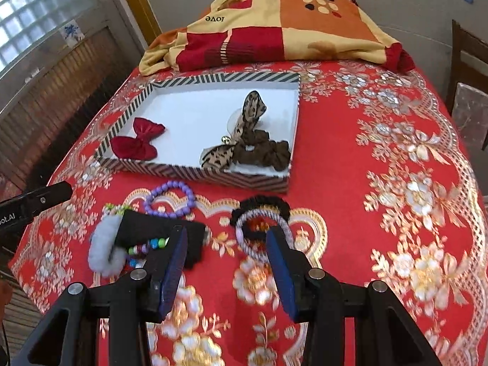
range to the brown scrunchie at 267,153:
26.9 cm
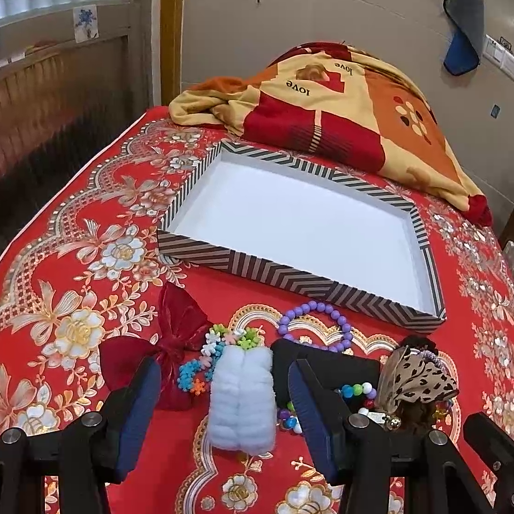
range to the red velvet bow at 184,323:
23.9 cm
